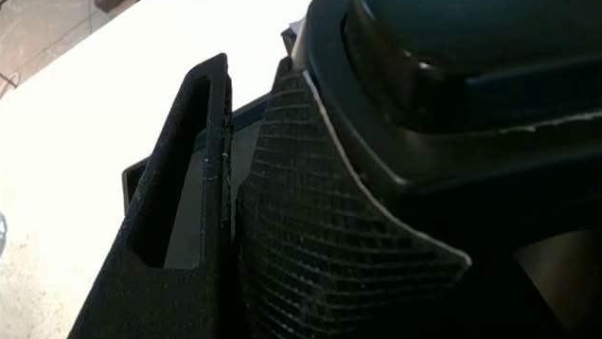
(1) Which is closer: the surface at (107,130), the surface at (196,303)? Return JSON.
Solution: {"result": "surface at (196,303)"}
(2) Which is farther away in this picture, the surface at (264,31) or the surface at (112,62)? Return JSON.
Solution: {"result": "surface at (112,62)"}
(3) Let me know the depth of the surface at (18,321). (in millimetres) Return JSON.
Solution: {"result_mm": 489}
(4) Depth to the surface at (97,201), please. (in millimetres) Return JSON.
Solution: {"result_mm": 489}
